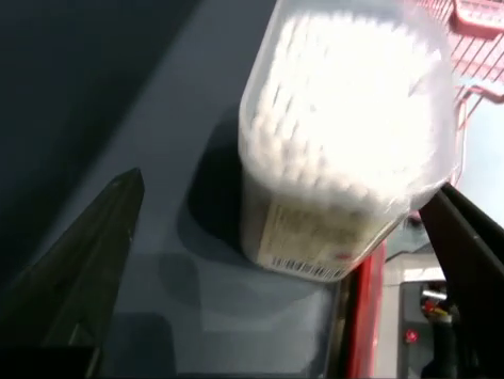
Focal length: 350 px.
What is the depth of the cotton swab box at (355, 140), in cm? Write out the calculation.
Actual size: about 6.4 cm
Opposite edges: (238, 140), (454, 140)
Apparent size = 454 - 238 = 216 px
Depth = focal length * actual size / apparent size = 350 * 6.4 / 216 = 10.4 cm
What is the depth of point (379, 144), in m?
0.100
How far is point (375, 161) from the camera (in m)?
0.099
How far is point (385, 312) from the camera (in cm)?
15.3
